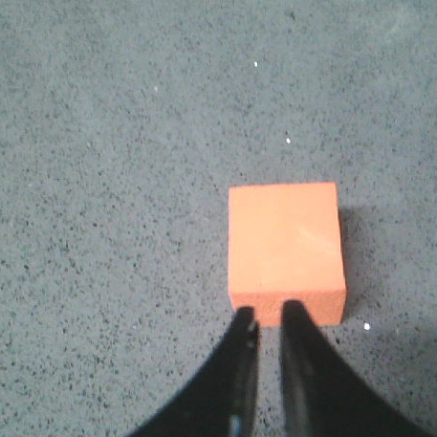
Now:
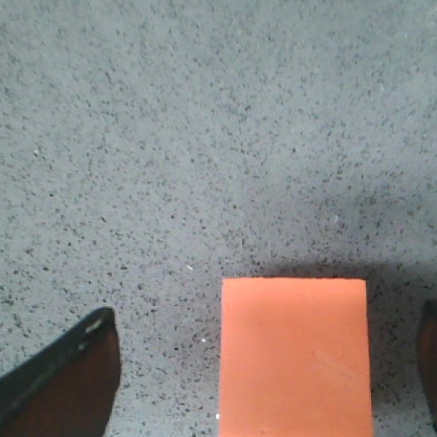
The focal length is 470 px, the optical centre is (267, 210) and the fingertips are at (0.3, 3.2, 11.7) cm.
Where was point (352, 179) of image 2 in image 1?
[333, 149]
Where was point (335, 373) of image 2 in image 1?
[314, 243]
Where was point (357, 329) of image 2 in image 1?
[330, 214]
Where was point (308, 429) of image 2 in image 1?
[295, 280]
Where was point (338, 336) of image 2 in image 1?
[315, 219]
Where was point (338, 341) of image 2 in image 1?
[316, 223]
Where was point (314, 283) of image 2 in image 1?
[296, 187]
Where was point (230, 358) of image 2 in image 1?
[236, 239]
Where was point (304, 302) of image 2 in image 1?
[290, 199]
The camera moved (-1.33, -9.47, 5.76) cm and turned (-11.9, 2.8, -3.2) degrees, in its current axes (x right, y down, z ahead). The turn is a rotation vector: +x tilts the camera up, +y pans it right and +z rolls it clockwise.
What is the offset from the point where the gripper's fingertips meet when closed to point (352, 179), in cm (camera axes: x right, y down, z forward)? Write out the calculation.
Match in image 1: (333, 149)
Lens distortion: small
Corrected for the turn = (333, 149) rotated by (11.9, -2.8, 3.2) degrees = (319, 50)
Disparity in y = 50 − 179 = -129 px
Pixels from centre = 50 − 210 = -160 px
Depth = (focal length × move down − pixels from centre × move ahead) ÷ disparity = (470 × (-9.47) − (-160) × 5.76) ÷ (-129) = (-4450.9 − (-921.6)) ÷ (-129) = -3529.3 ÷ (-129) = 27.4 cm
Right of the camera = (x − centre x) × depth ÷ focal length = (352 − 267) × 27.4 ÷ 470 = 5.0 cm
Down from the camera = (y − centre y) × depth ÷ focal length = (179 − 210) × 27.4 ÷ 470 = -1.8 cm
Offset = (right, down, depth) − fingertips = (5.0, -1.8, 27.4) − (0.3, 3.2, 11.7) = (4.7, -5.0, 15.7) cm
Between the fingers? no
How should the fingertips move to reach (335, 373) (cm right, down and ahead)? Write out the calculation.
Match in image 1: (314, 243)
Lens distortion: small
Corrected for the turn = (314, 243) rotated by (11.9, -2.8, 3.2) degrees = (292, 147)
Disparity in y = 147 − 373 = -226 px
Pixels from centre = 147 − 210 = -63 px
Depth = (focal length × move down − pixels from centre × move ahead) ÷ disparity = (470 × (-9.47) − (-63) × 5.76) ÷ (-226) = (-4450.9 − (-362.88)) ÷ (-226) = -4088.02 ÷ (-226) = 18.1 cm
Right of the camera = (x − centre x) × depth ÷ focal length = (335 − 267) × 18.1 ÷ 470 = 2.6 cm
Down from the camera = (y − centre y) × depth ÷ focal length = (373 − 210) × 18.1 ÷ 470 = 6.3 cm
Offset = (right, down, depth) − fingertips = (2.6, 6.3, 18.1) − (0.3, 3.2, 11.7) = (2.3, 3.1, 6.4) cm
Between the fingers? no
